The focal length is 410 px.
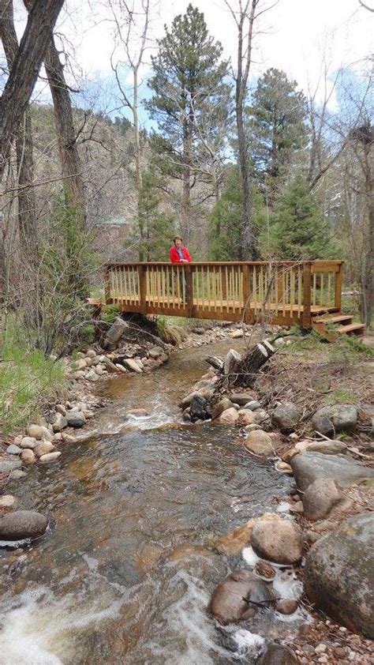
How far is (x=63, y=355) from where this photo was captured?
263 inches

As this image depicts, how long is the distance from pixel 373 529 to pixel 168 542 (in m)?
1.35

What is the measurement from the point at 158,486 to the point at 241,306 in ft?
13.4

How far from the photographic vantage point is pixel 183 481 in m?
3.59

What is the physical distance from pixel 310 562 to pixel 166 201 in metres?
16.0

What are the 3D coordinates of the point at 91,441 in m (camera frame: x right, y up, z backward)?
(-1.07, -1.21, -4.59)

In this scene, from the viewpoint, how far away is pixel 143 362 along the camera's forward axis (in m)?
8.16

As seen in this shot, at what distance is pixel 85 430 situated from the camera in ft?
16.4

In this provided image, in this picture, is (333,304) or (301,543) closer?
(301,543)

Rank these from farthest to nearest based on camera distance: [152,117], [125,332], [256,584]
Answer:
[152,117] → [125,332] → [256,584]

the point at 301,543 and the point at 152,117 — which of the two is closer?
the point at 301,543

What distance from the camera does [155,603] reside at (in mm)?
2295

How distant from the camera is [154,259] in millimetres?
13969

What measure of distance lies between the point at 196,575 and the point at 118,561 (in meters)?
0.51

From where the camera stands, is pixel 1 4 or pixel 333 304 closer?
pixel 1 4

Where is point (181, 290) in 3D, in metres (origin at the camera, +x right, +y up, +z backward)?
(-0.12, 0.82, -8.05)

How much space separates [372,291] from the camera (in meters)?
7.39

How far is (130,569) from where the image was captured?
8.40 feet

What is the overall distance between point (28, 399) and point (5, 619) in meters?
2.89

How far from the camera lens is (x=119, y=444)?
14.6 ft

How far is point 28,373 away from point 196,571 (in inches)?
138

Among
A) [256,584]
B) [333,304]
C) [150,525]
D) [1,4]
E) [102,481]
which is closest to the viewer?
[256,584]

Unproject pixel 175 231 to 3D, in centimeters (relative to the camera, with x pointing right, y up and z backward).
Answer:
(-40, 349, -1434)
